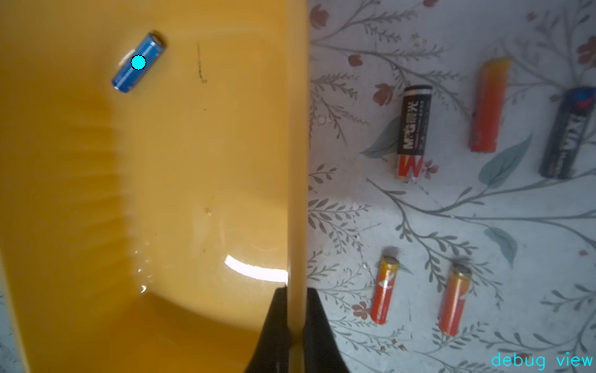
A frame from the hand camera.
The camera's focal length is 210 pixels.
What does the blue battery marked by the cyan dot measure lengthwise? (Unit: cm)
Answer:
4.5
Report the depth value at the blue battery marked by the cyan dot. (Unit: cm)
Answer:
13.5
